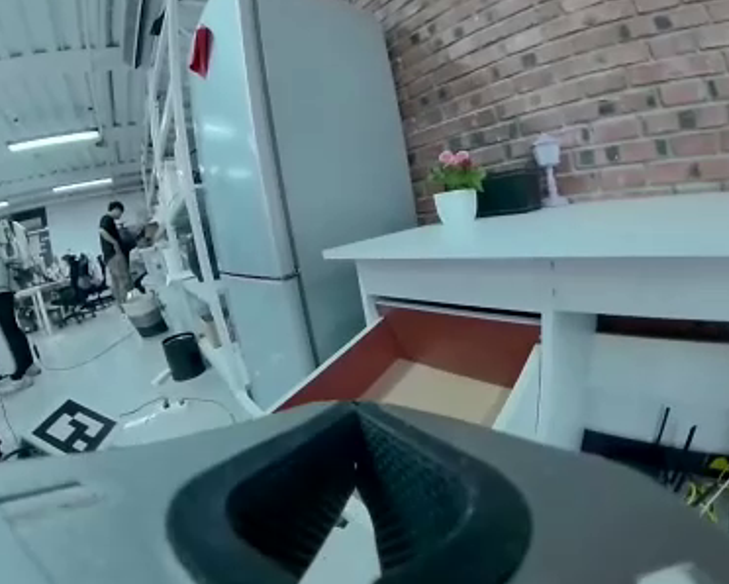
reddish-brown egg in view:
NO
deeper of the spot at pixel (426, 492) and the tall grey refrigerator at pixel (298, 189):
The tall grey refrigerator at pixel (298, 189)
